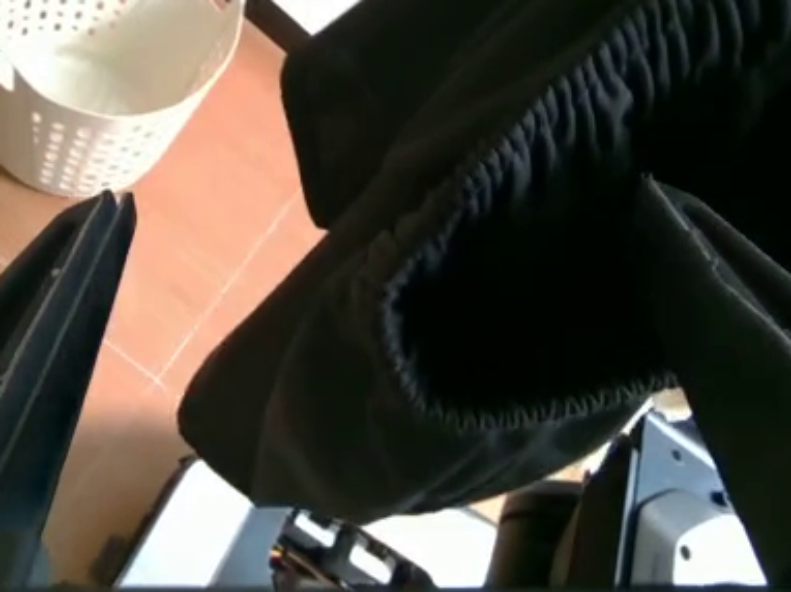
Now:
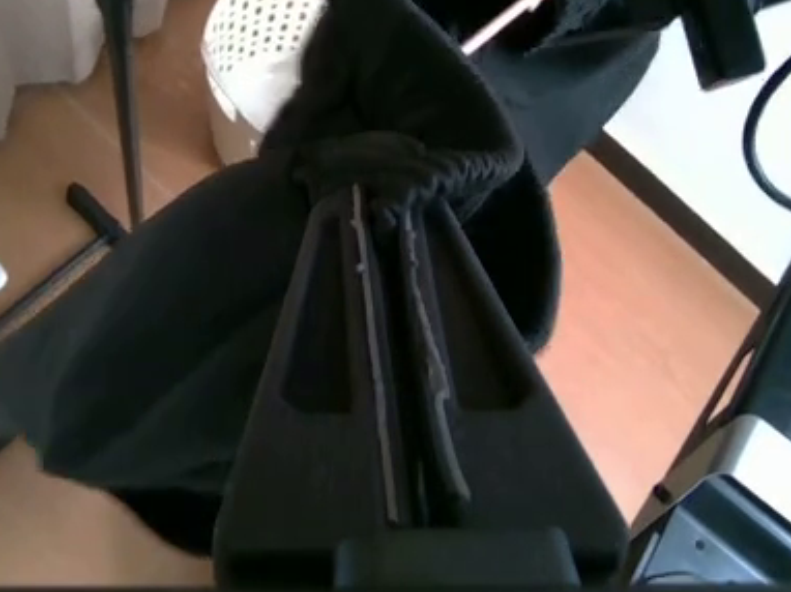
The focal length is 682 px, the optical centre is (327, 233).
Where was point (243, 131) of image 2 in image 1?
[24, 102]
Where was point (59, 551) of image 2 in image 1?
out of view
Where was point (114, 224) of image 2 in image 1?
out of view
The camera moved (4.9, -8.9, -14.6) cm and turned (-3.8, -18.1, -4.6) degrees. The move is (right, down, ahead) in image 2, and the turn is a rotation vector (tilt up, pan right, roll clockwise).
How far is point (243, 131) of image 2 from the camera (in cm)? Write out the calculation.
Same point in image 1: (24, 102)
Lens distortion: small
Corrected for the turn = (24, 102) rotated by (3.8, 18.1, 4.6) degrees = (266, 52)
Shift in y = 52 − 131 = -79 px
Pixels from centre = 52 − 233 = -181 px
Depth = (focal length × move down − pixels from centre × move ahead) ÷ shift = (682 × (-8.9) − (-181) × (-14.6)) ÷ (-79) = (-6069.8 − 2642.6) ÷ (-79) = -8712.4 ÷ (-79) = 110.3 cm
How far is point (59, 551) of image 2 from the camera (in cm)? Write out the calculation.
Same point in image 1: out of view, so can't triangulate
Estimated depth ≈ 109.2 cm
